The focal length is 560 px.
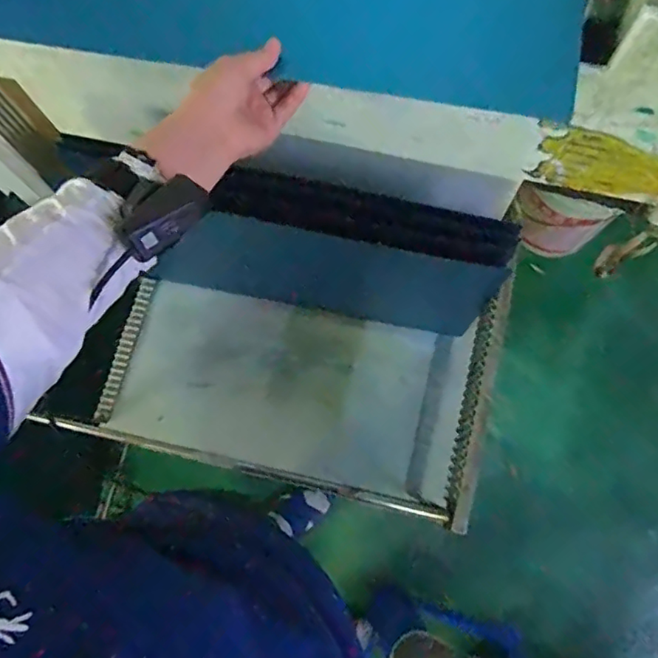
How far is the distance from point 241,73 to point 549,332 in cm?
119.2

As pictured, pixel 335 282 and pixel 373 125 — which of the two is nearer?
pixel 373 125

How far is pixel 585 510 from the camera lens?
1227mm

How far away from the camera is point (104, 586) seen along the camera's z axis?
78.6 cm

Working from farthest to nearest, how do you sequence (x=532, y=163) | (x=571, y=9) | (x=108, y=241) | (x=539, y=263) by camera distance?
(x=539, y=263) → (x=532, y=163) → (x=571, y=9) → (x=108, y=241)

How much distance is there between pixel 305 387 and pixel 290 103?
0.561 meters

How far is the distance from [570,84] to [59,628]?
86.4cm

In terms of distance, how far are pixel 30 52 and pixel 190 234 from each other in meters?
0.333

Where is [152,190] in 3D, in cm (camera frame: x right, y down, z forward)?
(-13.5, -10.6, 43.5)

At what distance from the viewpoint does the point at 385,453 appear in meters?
0.958

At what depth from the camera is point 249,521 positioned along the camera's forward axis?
1.102 metres

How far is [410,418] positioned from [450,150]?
454 millimetres

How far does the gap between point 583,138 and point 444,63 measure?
0.570ft

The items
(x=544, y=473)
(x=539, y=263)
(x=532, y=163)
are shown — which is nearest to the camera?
(x=532, y=163)

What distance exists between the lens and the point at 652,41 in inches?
19.36

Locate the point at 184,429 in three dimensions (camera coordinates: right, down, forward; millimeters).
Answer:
(-252, 176, 977)

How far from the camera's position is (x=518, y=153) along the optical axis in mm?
670

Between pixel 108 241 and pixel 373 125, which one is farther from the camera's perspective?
pixel 373 125

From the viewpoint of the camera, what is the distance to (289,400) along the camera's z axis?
1005 millimetres

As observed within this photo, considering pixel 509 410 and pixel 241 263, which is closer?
pixel 241 263

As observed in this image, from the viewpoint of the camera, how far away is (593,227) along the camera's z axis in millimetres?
1324

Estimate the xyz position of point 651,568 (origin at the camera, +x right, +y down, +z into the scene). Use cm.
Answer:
(62.9, 46.6, 105.8)

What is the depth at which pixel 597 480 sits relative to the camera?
4.120 ft
